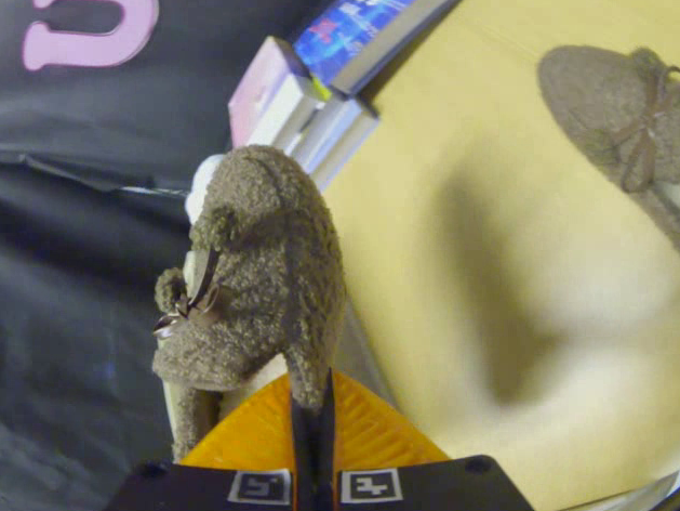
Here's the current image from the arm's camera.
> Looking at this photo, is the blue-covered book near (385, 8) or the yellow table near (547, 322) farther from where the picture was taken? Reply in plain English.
Ranking the blue-covered book near (385, 8) and the yellow table near (547, 322) by depth, the farther comes out as the blue-covered book.
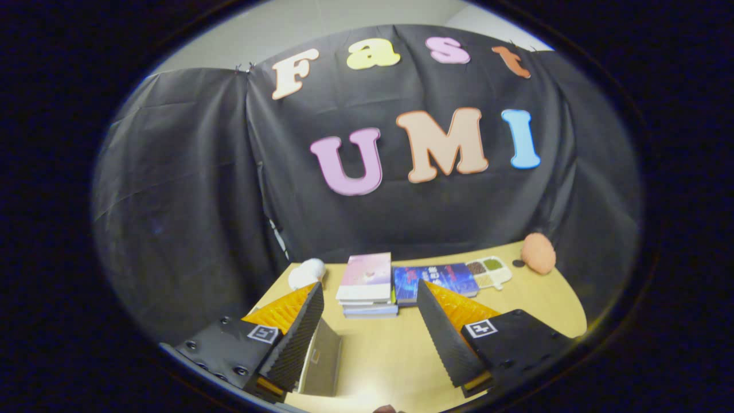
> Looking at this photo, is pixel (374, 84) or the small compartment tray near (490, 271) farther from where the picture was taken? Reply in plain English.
Ranking pixel (374, 84) and the small compartment tray near (490, 271) by depth, the farther comes out as pixel (374, 84).
